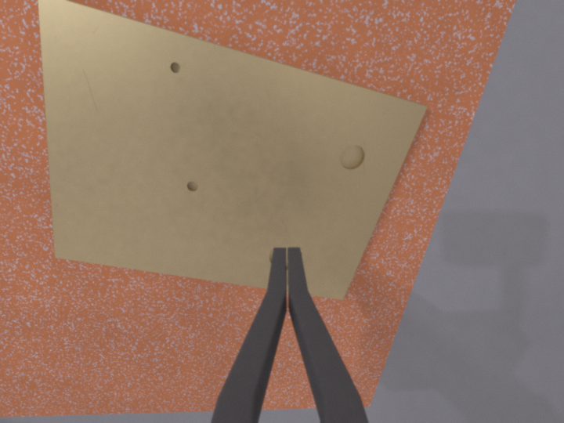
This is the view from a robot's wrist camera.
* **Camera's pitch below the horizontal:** 64°
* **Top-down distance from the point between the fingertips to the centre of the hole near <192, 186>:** 2.3 inches
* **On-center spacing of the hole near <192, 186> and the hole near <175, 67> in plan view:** 2.5 inches
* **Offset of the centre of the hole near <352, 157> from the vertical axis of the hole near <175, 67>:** 4.2 inches
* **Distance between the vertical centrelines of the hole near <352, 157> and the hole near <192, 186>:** 3.8 inches
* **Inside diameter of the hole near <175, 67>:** 0.2 inches
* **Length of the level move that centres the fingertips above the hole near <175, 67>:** 4.0 inches
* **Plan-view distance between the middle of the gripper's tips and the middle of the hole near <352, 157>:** 2.3 inches
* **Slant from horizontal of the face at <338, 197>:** 0°
